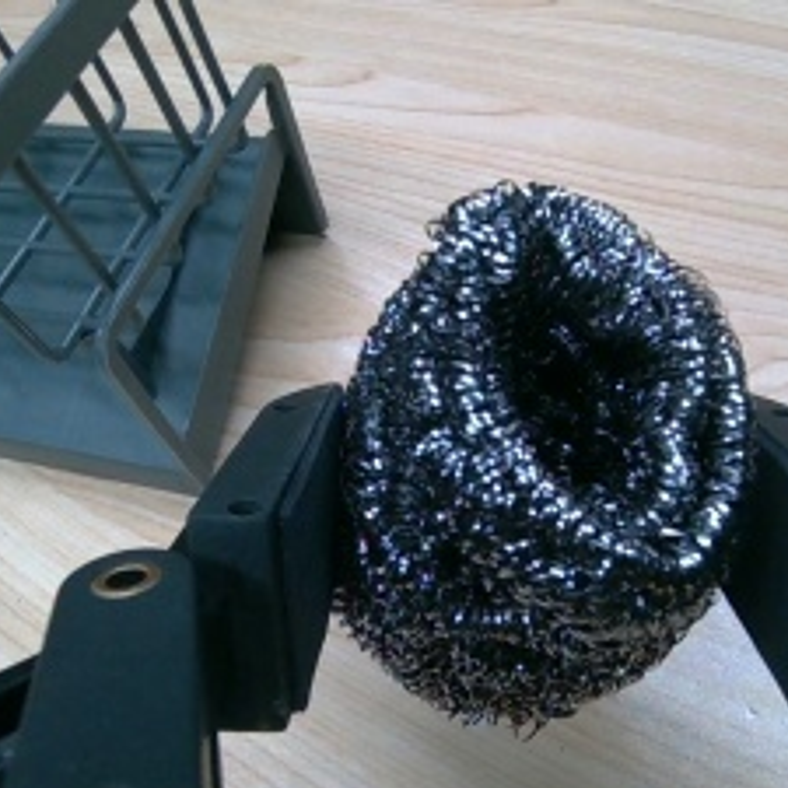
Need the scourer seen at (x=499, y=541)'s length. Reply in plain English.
Taking its longest dimension, the scourer seen at (x=499, y=541) measures about 62 millimeters.
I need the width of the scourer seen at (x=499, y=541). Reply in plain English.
The scourer seen at (x=499, y=541) is approximately 44 millimeters in width.
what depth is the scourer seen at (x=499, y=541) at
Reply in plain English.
From the viewpoint of this photo, the scourer seen at (x=499, y=541) is 75 millimeters away.
